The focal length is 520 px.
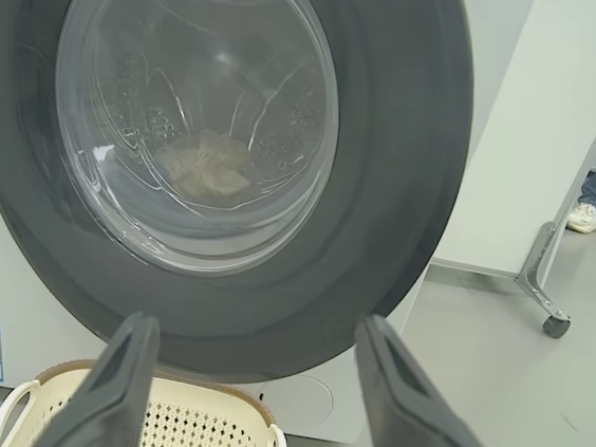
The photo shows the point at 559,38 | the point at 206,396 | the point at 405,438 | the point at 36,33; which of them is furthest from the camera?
the point at 559,38

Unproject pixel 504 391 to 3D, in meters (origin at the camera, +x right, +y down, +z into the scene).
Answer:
(0.411, 0.339, 1.048)

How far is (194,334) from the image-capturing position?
0.479 m

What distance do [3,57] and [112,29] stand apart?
11.1cm

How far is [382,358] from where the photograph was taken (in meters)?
0.092

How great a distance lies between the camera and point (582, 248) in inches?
82.99

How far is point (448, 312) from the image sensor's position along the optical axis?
51.99 inches

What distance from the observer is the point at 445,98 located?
352 millimetres

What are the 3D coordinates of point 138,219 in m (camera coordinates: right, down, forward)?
(-0.185, -0.004, 0.587)

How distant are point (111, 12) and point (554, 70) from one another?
1.079m

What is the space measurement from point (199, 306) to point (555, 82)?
1.118 meters

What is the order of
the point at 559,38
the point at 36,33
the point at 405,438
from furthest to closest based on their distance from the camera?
the point at 559,38
the point at 36,33
the point at 405,438

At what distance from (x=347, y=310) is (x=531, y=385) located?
0.851m

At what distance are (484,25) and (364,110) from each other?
22.9cm

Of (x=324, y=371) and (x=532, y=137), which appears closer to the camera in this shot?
(x=324, y=371)

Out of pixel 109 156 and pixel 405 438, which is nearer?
pixel 405 438

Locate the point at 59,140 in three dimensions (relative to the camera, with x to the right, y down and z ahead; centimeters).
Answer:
(-26.5, -9.2, 55.9)

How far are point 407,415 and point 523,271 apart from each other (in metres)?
1.513

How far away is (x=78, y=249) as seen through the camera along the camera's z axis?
55.2 cm

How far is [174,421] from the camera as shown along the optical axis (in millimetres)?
647

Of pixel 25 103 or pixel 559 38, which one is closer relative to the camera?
pixel 25 103

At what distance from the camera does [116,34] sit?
0.530 meters

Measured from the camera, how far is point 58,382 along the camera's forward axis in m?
0.586
